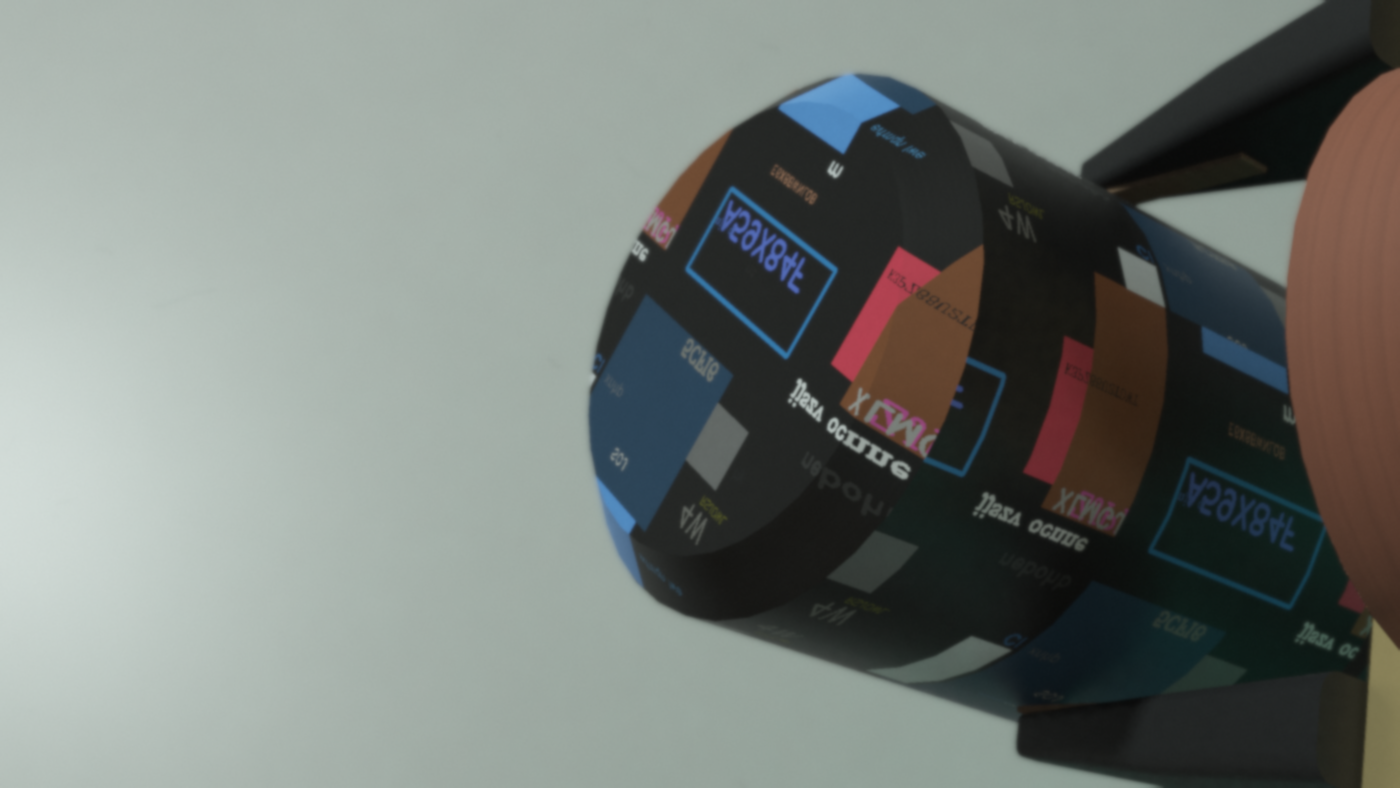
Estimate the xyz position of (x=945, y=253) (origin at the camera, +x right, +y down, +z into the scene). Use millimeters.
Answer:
(26, -15, 239)

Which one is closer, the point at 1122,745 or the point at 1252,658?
the point at 1122,745

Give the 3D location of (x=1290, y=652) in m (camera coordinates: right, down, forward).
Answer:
(0.072, 0.032, 0.276)

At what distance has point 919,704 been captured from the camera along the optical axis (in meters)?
1.067

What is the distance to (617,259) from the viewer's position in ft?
3.783

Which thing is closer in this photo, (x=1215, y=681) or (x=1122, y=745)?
(x=1122, y=745)

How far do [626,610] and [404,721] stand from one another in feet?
0.385

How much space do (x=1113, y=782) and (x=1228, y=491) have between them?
822 millimetres

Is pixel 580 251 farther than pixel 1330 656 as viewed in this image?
Yes

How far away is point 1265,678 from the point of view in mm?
277

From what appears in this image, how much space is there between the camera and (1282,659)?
276 millimetres

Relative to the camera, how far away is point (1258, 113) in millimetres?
264

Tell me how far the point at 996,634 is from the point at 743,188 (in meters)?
0.060

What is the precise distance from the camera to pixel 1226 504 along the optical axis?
0.261 meters

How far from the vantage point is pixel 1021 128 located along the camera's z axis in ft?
3.896

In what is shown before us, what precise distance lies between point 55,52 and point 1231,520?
1.033m

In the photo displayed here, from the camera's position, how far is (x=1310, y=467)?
21.7 cm
